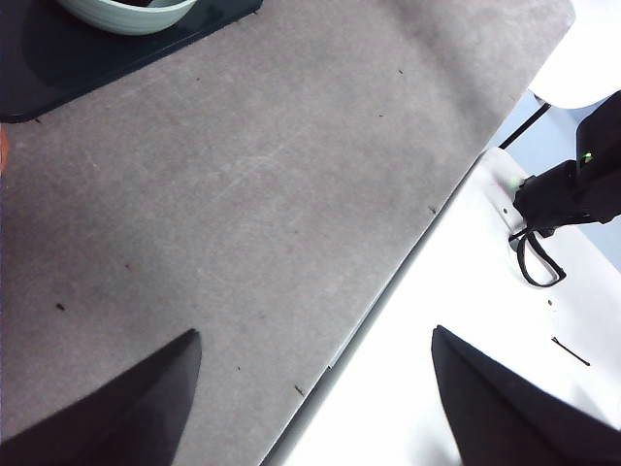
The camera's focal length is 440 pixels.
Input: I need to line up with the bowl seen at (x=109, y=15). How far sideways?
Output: Maybe 13.2 cm left.
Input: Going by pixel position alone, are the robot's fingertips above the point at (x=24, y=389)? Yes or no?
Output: Yes.
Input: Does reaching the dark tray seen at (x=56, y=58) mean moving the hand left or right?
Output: The answer is left.
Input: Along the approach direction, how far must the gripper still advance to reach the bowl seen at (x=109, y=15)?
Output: It's 20.4 cm.
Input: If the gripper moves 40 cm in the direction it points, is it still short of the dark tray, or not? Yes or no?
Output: No.
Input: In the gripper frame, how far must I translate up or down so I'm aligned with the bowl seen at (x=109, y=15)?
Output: 10.2 cm up relative to the gripper axis.
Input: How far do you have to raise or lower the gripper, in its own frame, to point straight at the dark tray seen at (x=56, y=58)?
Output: It's 7.7 cm up in the gripper's frame.
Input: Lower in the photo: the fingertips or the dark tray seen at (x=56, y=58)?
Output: In the photo, the fingertips appear lower than the dark tray seen at (x=56, y=58).
